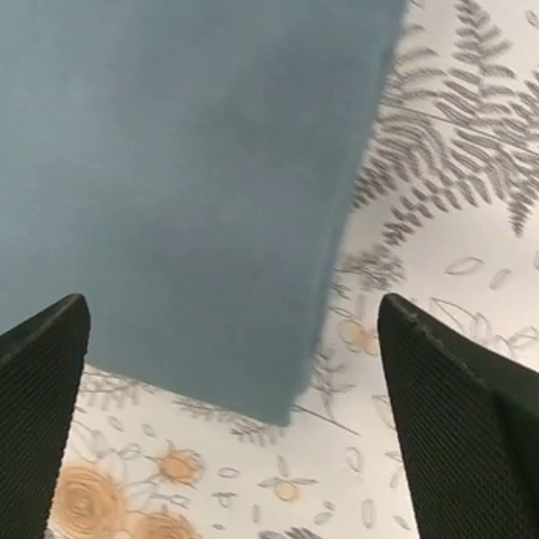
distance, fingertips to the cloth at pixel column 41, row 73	14 centimetres
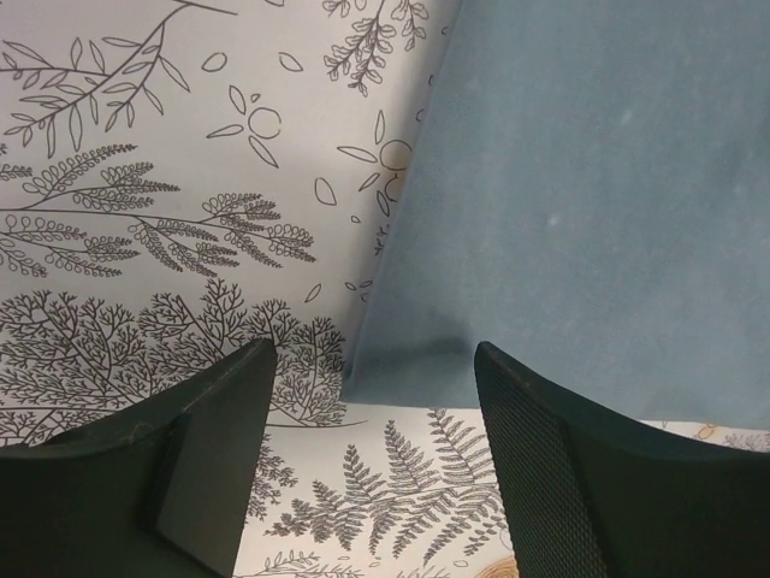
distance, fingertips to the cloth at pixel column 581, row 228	8 centimetres
